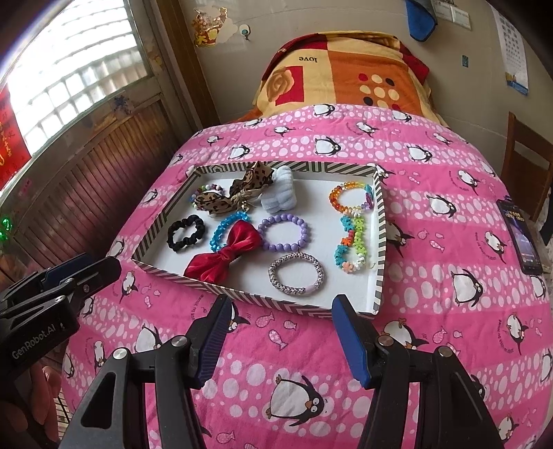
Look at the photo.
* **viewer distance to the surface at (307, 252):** 25.7 centimeters.
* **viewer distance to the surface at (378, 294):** 17.4 centimeters.
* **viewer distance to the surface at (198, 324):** 8.6 centimeters.
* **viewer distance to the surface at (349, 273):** 22.9 centimeters.
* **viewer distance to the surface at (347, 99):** 43.3 centimeters.
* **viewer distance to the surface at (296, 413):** 15.1 centimeters.
